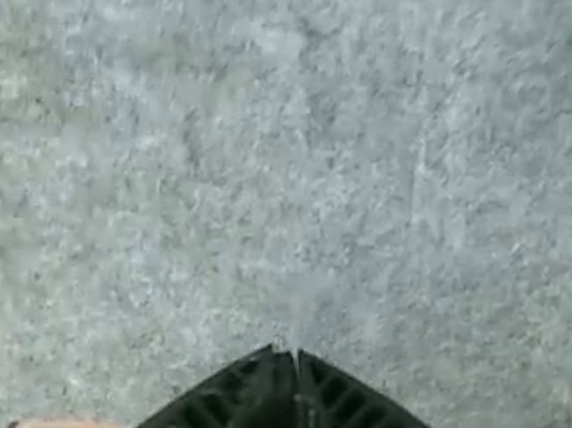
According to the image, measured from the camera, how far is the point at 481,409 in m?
0.239

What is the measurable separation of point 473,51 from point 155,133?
0.086m

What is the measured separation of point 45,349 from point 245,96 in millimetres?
93

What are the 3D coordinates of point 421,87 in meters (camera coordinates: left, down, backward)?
(-0.036, -0.033, -0.215)

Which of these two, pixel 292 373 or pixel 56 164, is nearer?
pixel 292 373

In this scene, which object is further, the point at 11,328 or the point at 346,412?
the point at 11,328

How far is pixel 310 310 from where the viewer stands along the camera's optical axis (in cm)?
23.2

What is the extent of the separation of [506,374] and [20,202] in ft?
0.477

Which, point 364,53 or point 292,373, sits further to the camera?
point 364,53

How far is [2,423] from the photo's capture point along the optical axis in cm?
24.4

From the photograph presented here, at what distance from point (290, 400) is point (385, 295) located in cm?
10.8

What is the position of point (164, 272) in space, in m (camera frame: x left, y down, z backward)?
(0.034, 0.016, -0.230)

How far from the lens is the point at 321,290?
0.756ft

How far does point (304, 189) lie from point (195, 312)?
47 mm

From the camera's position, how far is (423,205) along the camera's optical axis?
0.223m

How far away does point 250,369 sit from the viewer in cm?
13.0

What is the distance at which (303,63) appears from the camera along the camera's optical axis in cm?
21.4

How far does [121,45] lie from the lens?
21.5 centimetres

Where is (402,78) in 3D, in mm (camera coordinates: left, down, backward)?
(-30, -35, -215)

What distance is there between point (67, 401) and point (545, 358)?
0.463ft

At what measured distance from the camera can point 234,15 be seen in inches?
8.34
